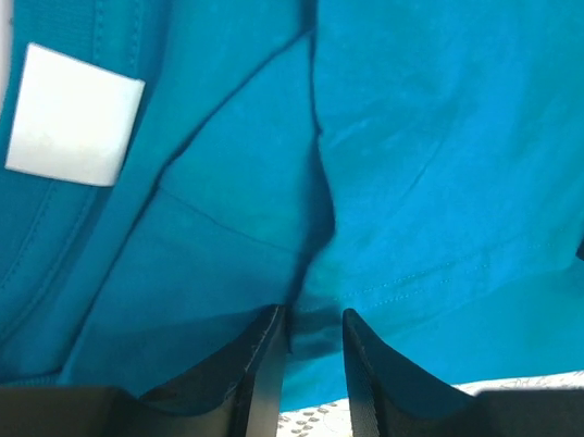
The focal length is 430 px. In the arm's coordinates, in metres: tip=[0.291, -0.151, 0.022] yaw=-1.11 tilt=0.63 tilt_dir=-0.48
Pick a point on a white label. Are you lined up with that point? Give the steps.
White label: pixel (75, 108)
Going straight down, the gripper lands at: (310, 316)
Offset right in the image: about -0.056 m
Offset up in the image: about 0.075 m
Image right, in the arm's axes = (cos(yaw), sin(yaw)) = (cos(-1.11), sin(-1.11)) = (0.445, -0.896)
Image up, in the arm's axes = (-sin(yaw), cos(yaw)) = (0.896, 0.445)
Move = offset right * image right + offset up * image up = -0.056 * (0.445, -0.896) + 0.075 * (0.896, 0.445) = (0.042, 0.084) m
Goal = tip + move = (0.291, -0.151) + (0.042, 0.084) = (0.333, -0.067) m
Distance to move = sqrt(0.042^2 + 0.084^2) = 0.094 m
Lined up (within 0.02 m)? 0.094 >= 0.02, so no
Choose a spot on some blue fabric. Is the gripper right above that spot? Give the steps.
Blue fabric: pixel (408, 163)
Going straight down, the gripper lands at: (310, 316)
Offset right in the image: about 0.033 m
Offset up in the image: about 0.051 m
Image right, in the arm's axes = (cos(yaw), sin(yaw)) = (cos(-1.11), sin(-1.11)) = (0.445, -0.896)
Image up, in the arm's axes = (-sin(yaw), cos(yaw)) = (0.896, 0.445)
Move = offset right * image right + offset up * image up = 0.033 * (0.445, -0.896) + 0.051 * (0.896, 0.445) = (0.060, -0.007) m
Goal = tip + move = (0.291, -0.151) + (0.060, -0.007) = (0.351, -0.158) m
Distance to move = sqrt(0.060^2 + (-0.007)^2) = 0.060 m
Lined up (within 0.02 m)? 0.060 >= 0.02, so no
